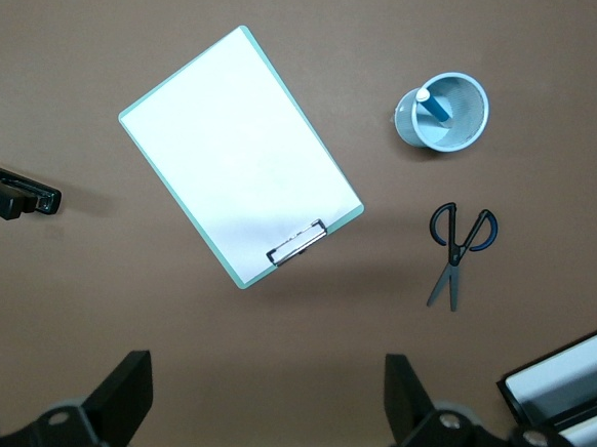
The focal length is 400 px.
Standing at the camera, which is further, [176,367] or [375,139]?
[176,367]

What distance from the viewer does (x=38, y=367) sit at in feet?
2.06

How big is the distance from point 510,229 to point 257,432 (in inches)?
19.72

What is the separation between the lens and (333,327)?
1.989 ft

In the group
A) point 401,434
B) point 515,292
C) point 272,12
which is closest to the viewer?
point 401,434

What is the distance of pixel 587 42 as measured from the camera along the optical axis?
53.1cm

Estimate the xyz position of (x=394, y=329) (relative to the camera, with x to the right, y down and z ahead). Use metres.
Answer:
(0.146, 0.161, 0.605)

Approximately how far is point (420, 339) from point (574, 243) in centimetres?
26.6

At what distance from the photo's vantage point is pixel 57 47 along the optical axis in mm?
545

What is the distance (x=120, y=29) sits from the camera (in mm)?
540

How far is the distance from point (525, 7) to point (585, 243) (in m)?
0.34

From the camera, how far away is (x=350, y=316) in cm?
60.2

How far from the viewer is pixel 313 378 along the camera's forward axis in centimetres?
62.1

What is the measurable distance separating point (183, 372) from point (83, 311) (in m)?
0.18

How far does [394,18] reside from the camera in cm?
53.1

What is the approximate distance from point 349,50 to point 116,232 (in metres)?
0.42

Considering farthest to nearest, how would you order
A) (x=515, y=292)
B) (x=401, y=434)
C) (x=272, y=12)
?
(x=515, y=292)
(x=272, y=12)
(x=401, y=434)

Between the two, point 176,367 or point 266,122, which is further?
point 176,367

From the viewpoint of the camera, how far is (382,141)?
559mm

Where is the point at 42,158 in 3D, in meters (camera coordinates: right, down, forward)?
(-0.373, -0.095, 0.571)

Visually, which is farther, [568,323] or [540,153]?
[568,323]

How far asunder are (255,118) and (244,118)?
16mm

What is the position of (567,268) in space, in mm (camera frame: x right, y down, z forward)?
(398, 66, 583)
